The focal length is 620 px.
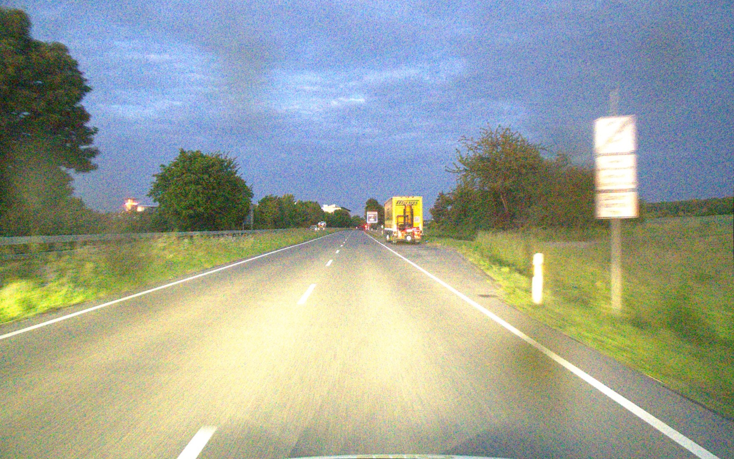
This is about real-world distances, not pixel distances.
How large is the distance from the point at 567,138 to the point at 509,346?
4.53 meters

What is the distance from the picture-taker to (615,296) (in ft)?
36.3

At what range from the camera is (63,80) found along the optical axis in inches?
1372

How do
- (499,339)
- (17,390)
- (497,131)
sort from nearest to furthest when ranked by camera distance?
(17,390)
(499,339)
(497,131)

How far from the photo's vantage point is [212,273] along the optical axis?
65.1 feet

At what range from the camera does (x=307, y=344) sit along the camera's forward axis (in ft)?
26.8

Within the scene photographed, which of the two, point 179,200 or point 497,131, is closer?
point 497,131

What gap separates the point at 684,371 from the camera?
668 centimetres

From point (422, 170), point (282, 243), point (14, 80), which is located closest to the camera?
point (14, 80)

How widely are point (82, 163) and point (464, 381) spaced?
3773 cm

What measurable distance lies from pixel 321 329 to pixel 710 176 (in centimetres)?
678

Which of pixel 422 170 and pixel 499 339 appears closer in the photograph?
pixel 499 339

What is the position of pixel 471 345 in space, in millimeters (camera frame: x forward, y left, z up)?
(8125, -1295, -1505)

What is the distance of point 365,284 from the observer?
54.5ft

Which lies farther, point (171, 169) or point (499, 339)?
point (171, 169)

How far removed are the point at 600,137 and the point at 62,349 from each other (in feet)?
29.5

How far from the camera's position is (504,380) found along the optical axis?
635cm

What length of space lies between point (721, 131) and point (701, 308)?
114 inches

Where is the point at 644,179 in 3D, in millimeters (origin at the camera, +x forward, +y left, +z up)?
(9827, -4329, 694)

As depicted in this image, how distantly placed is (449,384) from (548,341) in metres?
2.81

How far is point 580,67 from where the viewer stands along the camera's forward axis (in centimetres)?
1065

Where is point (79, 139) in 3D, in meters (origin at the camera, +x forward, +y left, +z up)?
(36.67, 17.45, 4.87)

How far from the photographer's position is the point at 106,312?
428 inches
